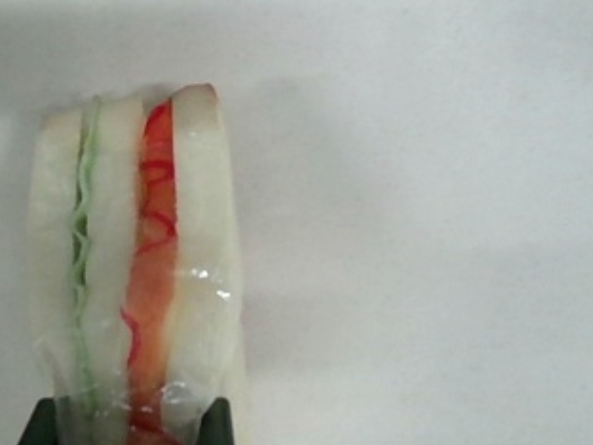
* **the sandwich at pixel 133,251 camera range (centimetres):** 15.9
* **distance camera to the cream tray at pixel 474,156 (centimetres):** 22.6
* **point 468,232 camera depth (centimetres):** 23.5
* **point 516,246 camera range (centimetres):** 23.9
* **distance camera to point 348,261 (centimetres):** 23.4
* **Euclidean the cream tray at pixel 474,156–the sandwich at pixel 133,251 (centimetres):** 11.4
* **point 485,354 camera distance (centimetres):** 25.2
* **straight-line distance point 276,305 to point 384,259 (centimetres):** 3.7
